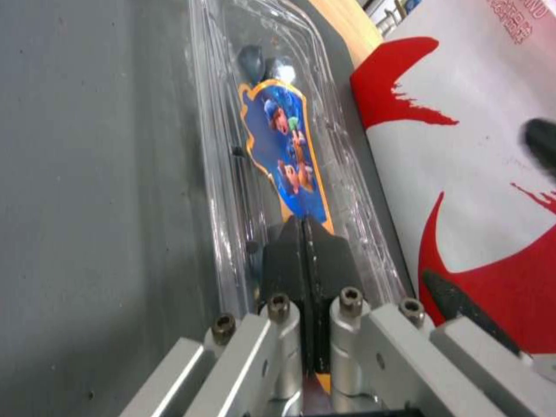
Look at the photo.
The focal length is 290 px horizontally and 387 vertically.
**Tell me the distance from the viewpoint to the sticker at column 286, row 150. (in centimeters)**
The sticker at column 286, row 150 sits about 16.7 centimeters away.

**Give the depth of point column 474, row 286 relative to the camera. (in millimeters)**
It's about 221 millimeters away.

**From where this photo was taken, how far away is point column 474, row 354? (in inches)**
The camera is 2.9 inches from point column 474, row 354.

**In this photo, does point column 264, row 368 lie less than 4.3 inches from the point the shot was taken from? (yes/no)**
yes

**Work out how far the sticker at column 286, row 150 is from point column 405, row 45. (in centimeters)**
About 21.7 centimeters apart.

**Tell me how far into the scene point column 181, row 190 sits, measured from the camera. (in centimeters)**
Looks like 12.7 centimeters.

